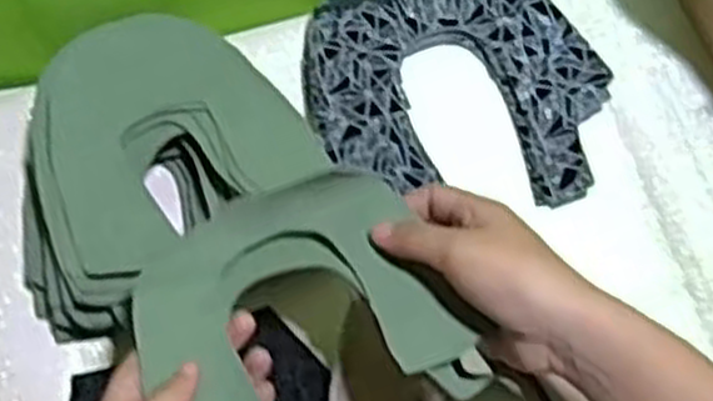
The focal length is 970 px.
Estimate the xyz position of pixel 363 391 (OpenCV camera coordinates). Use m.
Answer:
(0.005, 0.108, 0.558)

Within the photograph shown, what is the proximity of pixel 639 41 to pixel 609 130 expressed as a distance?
0.272 ft

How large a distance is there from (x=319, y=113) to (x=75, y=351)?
0.675ft

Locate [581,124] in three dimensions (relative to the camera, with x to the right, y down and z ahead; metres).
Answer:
(0.148, -0.050, 0.624)

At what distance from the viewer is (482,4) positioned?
65.8cm

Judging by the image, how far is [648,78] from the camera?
25.58 inches

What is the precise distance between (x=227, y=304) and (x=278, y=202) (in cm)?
5.7

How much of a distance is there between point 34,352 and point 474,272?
297 mm

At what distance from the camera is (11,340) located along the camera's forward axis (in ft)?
1.984

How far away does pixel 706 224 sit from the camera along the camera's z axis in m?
0.609

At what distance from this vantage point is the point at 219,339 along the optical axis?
1.540ft

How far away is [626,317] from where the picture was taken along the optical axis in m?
0.410

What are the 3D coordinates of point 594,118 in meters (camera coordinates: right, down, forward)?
(0.158, -0.054, 0.625)

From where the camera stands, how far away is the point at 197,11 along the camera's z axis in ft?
2.208

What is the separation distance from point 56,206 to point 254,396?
7.66 inches

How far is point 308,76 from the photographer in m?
0.651

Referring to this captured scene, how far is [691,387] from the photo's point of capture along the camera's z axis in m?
0.397

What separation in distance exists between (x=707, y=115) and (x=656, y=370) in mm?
294
